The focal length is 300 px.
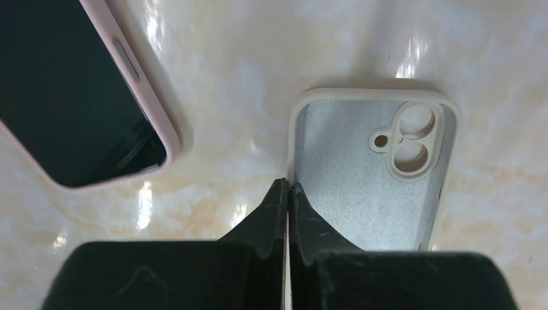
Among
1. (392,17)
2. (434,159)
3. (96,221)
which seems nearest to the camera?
(392,17)

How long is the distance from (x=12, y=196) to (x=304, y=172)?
0.174 meters

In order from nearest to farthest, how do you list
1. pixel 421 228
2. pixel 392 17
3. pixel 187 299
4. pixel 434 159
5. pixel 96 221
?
1. pixel 187 299
2. pixel 392 17
3. pixel 434 159
4. pixel 421 228
5. pixel 96 221

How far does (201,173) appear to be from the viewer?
0.165 meters

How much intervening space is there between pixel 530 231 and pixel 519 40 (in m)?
0.116

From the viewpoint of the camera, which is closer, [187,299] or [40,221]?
[187,299]

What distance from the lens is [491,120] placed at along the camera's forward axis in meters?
0.136

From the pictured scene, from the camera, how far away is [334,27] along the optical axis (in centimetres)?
12.2

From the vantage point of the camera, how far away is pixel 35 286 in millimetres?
230

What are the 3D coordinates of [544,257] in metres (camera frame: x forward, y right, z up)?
(0.178, 0.167, -0.063)

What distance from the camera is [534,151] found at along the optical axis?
14.2 centimetres

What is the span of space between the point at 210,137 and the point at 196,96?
2.2 cm

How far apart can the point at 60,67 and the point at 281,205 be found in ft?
0.351

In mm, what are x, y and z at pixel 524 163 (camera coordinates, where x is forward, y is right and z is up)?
(146, 128, -4)

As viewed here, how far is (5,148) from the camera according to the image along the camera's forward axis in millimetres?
165

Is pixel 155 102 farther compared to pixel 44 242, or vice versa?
pixel 44 242

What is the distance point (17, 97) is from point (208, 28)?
90 mm

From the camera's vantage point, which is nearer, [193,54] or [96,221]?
[193,54]

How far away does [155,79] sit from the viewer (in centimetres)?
14.0

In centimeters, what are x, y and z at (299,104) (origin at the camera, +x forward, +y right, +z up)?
(13.8, 1.2, 2.3)

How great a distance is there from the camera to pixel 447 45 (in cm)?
12.1

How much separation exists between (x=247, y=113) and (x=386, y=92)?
6.4cm

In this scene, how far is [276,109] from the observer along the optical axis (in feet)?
0.467
